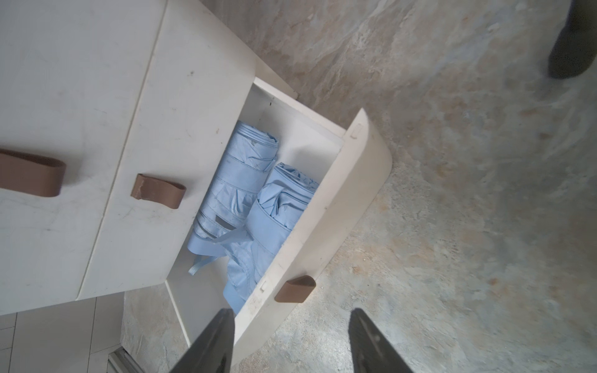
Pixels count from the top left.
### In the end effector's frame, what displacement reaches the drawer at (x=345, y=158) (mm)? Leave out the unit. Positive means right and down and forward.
[34, -49, 66]

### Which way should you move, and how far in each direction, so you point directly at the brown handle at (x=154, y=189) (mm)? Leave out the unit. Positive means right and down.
[-117, -14]

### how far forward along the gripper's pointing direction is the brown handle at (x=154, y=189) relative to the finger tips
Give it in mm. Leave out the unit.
98

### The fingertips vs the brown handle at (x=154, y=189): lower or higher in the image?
lower

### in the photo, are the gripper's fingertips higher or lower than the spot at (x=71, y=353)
higher

